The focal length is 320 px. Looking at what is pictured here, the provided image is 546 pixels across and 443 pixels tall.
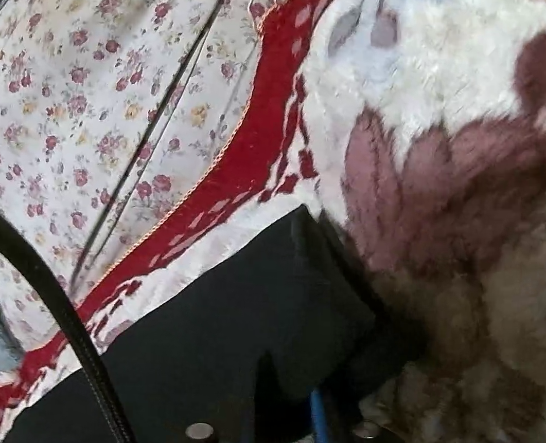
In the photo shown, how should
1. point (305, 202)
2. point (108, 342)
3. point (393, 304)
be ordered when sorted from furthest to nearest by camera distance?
1. point (108, 342)
2. point (305, 202)
3. point (393, 304)

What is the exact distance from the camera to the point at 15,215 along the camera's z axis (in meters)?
0.426

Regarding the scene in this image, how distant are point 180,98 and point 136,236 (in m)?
0.195

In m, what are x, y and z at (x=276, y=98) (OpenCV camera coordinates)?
(0.003, -0.114, 0.278)

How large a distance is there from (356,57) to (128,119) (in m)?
0.328

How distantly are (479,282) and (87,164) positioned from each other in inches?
18.12

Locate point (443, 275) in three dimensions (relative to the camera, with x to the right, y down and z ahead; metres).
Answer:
(0.051, 0.014, 0.084)

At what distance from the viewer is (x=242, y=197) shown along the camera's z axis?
11.65 inches

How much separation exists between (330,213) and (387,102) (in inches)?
3.70

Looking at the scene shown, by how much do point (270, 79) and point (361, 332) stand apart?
0.252 meters

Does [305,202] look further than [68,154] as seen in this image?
No

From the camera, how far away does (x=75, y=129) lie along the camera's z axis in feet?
1.307

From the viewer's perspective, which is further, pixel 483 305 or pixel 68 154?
pixel 68 154

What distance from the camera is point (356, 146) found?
0.149 meters

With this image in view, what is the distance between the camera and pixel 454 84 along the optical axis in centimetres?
7.9

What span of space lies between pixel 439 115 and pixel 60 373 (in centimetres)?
41.7

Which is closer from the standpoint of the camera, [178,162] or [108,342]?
[108,342]

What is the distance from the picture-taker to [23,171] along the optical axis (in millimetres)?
413

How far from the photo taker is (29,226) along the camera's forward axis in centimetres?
42.1

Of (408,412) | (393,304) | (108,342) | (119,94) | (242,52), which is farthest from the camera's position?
(119,94)

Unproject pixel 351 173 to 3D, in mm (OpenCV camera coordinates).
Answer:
(39, -25, 157)

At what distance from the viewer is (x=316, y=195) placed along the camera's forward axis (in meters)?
0.219

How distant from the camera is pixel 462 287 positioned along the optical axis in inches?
2.97
